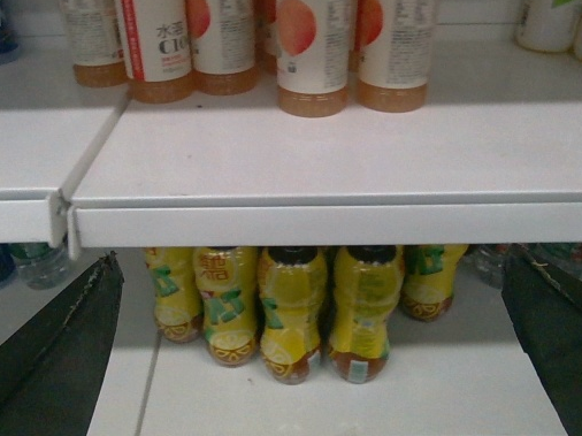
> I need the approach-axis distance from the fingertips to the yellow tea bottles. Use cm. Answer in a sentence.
Along the tool axis, the yellow tea bottles sits beyond the tool tip by 23.5 centimeters.
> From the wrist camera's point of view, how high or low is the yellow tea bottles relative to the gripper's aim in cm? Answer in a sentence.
To line the gripper up with the yellow tea bottles in its own frame, it must move 27.5 centimeters down.
